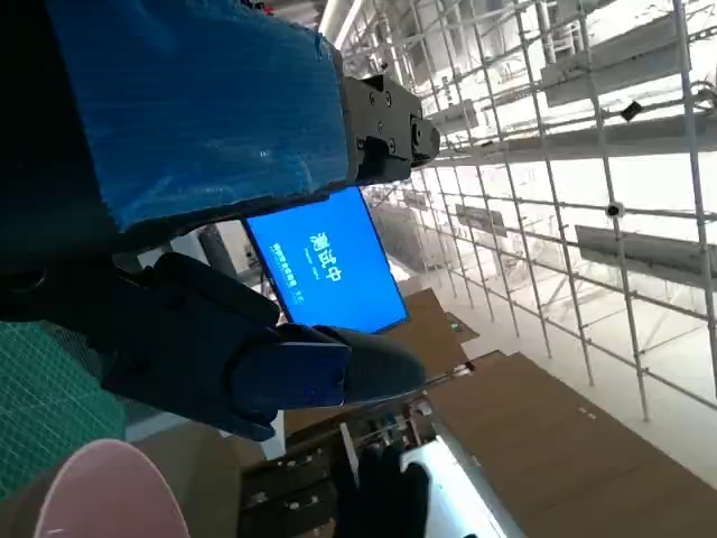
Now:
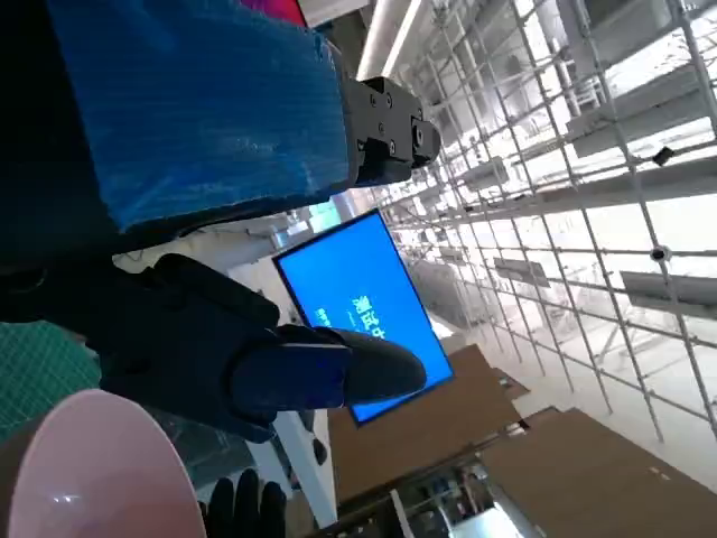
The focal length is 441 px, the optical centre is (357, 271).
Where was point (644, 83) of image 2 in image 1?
[623, 33]
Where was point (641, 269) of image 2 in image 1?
[595, 224]
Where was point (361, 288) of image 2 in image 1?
[321, 227]
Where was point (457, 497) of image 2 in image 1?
[403, 430]
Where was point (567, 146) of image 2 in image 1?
[539, 93]
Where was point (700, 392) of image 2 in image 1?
[632, 342]
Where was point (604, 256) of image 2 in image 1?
[562, 209]
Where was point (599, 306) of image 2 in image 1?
[552, 258]
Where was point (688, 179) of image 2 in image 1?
[651, 138]
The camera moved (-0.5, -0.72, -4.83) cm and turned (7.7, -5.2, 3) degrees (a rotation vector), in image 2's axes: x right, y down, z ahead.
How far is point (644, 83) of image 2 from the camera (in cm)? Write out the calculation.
Same point in image 1: (623, 33)
Lens distortion: small
Without the rotation = (623, 33) rotated by (-7.7, 5.2, -3) degrees = (650, 79)
Shift in x = 650 - 644 = 6 px, too small to triangulate
Estimated depth ~ 245.3 cm
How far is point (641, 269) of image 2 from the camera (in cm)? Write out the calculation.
Same point in image 1: (595, 224)
Lens distortion: small
Without the rotation = (595, 224) rotated by (-7.7, 5.2, -3) degrees = (646, 268)
Shift in x = 646 - 641 = 5 px, too small to triangulate
Estimated depth ~ 314.2 cm
